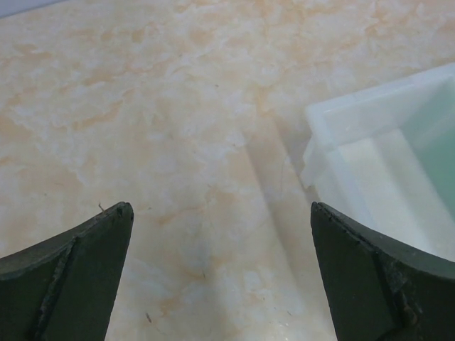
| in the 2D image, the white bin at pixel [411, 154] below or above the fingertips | above |
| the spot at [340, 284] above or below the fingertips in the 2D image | below |
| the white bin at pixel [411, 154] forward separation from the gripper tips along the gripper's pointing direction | 0.111 m |
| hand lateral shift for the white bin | 0.175 m right |
